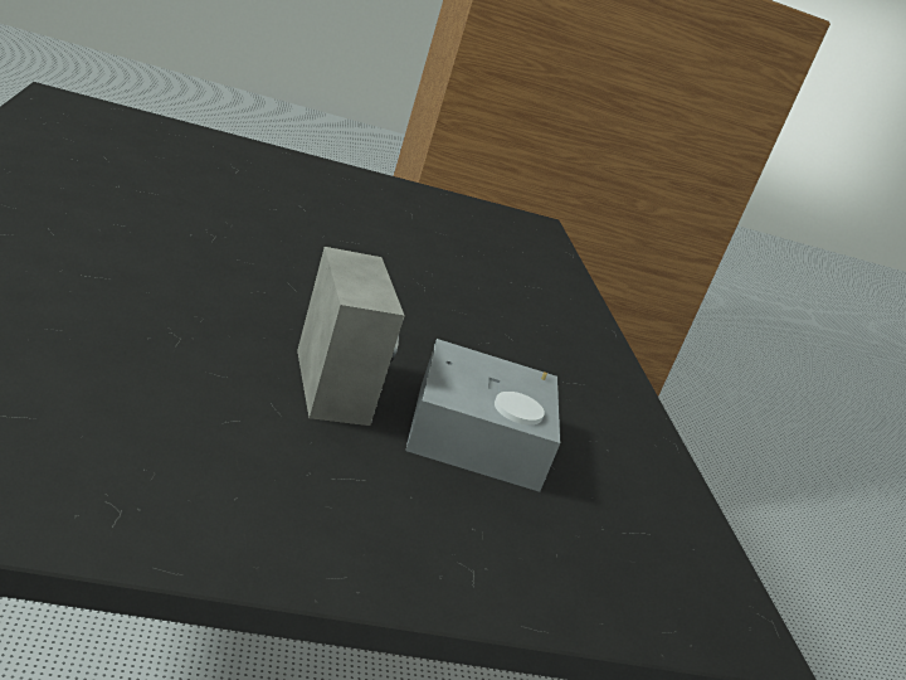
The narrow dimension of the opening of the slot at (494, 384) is 12 mm.
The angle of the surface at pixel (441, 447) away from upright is 0°.
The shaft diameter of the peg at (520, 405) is 51 mm.
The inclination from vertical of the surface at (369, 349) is 0°.
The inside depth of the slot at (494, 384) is 3 mm.
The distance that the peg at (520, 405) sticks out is 6 mm.
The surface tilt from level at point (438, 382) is 0°.
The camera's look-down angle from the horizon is 25°.
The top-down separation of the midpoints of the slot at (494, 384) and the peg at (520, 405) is 48 mm.
